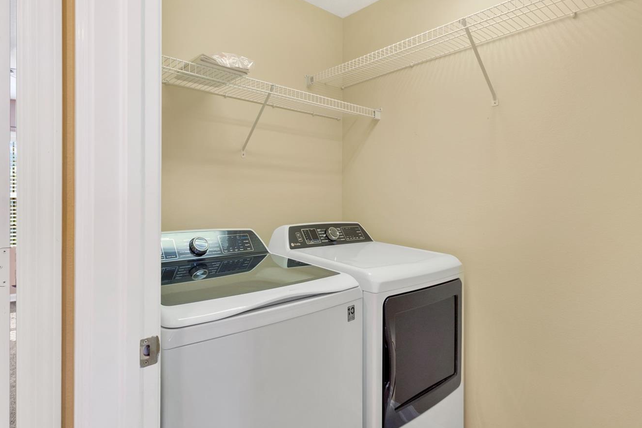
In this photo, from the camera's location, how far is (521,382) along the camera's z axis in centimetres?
162

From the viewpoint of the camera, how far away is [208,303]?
0.92m

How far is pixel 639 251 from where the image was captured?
132 cm

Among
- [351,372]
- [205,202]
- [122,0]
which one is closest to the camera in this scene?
[122,0]

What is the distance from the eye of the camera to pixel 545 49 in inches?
58.9

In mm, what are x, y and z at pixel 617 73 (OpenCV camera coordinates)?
(1122, -535, 1341)

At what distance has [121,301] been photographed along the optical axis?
0.69 m

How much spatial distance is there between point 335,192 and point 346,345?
1.29 metres

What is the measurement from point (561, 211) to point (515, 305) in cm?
47

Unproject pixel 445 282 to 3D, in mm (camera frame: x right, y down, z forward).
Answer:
(565, 310, 1604)

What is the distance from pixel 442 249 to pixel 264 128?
1.19 meters

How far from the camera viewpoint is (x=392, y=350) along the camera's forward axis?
133 cm

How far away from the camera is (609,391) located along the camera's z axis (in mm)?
1402

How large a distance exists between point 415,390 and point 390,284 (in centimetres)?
50

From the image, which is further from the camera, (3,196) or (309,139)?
(309,139)

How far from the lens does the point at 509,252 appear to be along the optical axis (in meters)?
1.63

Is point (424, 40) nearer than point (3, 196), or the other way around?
point (3, 196)

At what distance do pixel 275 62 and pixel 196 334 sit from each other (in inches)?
66.0

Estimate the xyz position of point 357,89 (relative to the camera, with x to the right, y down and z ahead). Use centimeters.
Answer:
(24, -84, 227)

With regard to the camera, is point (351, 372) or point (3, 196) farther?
point (351, 372)

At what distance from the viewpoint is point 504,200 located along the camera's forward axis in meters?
1.63

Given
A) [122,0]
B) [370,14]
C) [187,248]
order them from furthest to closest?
[370,14], [187,248], [122,0]

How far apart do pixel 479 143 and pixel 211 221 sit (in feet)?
4.63
